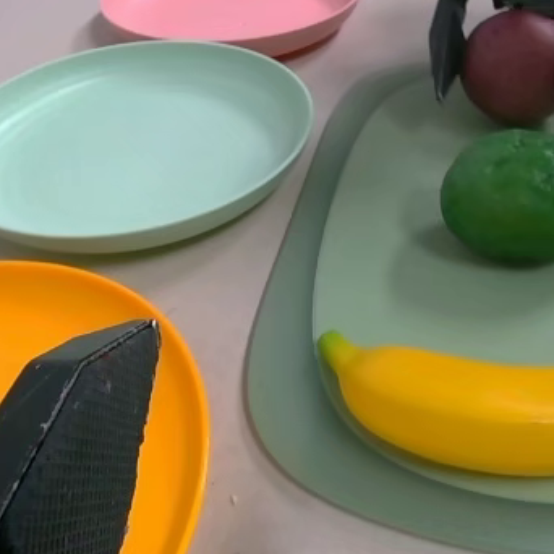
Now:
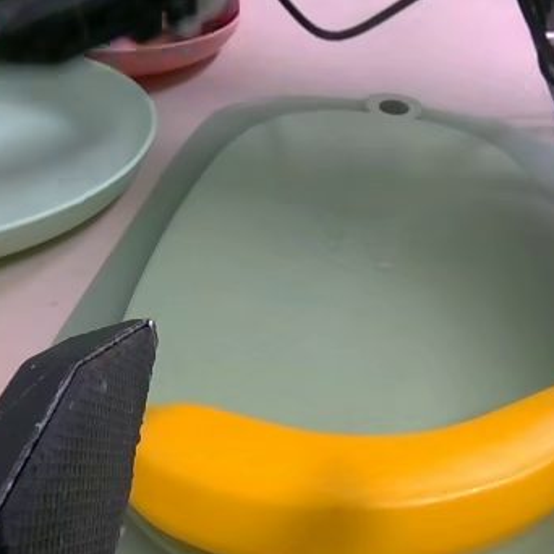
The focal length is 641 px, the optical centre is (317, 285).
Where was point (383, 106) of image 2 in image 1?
hidden
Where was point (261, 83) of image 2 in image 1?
[389, 56]
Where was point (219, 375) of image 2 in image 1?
[398, 321]
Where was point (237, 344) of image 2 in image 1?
[409, 296]
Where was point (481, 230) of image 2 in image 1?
out of view
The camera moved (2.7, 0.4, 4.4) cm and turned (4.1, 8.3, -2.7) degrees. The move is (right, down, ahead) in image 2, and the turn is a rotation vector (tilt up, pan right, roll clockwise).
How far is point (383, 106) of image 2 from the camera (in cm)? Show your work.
Match in image 1: hidden, so can't triangulate
Depth ≈ 38.9 cm
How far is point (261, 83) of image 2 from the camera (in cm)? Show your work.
Match in image 1: (389, 56)
Lens distortion: small
With the camera's turn undone = (389, 56) rotated by (-4.1, -8.3, 2.7) degrees = (305, 109)
Parallax in x = 305 - 261 = 44 px
Pixels from centre = 305 - 317 = -12 px
Depth = (focal length * move right - pixels from centre * move ahead) / parallax = (641 * 2.7 - (-12) * 4.4) / 44 = (1730.7 - (-52.8)) / 44 = 1783.5 / 44 = 40.5 cm
